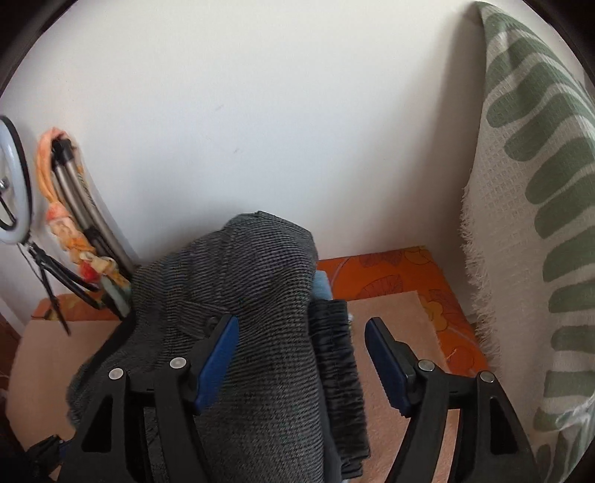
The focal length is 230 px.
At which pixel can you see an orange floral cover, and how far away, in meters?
(391, 268), 0.323 meters

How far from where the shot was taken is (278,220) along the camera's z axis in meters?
0.20

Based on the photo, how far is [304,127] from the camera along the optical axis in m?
0.22

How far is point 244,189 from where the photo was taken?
26.1 centimetres

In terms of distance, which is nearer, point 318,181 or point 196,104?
point 196,104

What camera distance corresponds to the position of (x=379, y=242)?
1.080 ft

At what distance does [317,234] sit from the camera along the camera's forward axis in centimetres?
31.2

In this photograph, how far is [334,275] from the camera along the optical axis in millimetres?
329

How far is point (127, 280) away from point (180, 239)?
0.11 meters

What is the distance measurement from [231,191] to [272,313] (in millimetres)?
180

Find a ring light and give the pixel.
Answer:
[11, 193]

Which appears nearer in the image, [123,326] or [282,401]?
[282,401]

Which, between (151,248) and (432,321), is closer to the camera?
(432,321)

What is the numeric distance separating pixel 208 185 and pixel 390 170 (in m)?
0.22

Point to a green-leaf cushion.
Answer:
[539,223]

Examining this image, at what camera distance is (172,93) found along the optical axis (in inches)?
6.72

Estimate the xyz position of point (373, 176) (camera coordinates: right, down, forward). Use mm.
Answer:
(90, -99, 257)

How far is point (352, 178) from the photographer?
25.9 centimetres

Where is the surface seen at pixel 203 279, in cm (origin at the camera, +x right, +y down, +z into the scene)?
(-7.6, 1.8, 16.9)

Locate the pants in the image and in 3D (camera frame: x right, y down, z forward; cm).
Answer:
(253, 297), at (-3.1, 2.7, 14.9)

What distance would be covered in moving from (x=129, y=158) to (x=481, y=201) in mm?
425
